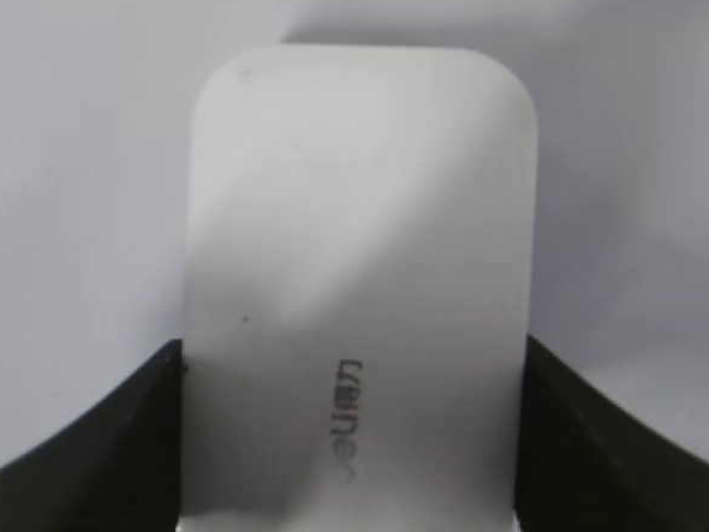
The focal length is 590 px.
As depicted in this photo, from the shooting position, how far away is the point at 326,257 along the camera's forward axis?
107 mm

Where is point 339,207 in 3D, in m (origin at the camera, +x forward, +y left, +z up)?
(0.106, 0.003, 0.011)

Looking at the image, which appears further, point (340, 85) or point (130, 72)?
point (130, 72)

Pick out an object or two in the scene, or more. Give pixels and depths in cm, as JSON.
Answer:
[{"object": "eraser", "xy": [355, 261], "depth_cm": 10.6}]

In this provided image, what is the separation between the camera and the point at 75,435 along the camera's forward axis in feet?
0.268

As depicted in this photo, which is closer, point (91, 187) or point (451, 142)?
point (451, 142)

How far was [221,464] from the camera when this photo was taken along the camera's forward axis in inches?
4.30

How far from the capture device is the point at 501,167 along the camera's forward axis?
4.12 inches

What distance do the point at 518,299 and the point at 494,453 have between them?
28mm

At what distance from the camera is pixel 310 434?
108 mm

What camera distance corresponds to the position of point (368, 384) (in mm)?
107

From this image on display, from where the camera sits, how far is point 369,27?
132 mm

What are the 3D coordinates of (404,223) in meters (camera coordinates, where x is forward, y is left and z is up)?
(0.106, -0.009, 0.008)

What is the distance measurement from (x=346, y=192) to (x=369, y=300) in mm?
20

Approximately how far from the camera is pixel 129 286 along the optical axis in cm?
14.4

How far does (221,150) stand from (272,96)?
0.044 ft

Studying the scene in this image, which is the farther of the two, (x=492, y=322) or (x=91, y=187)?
(x=91, y=187)

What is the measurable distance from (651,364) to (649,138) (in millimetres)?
50
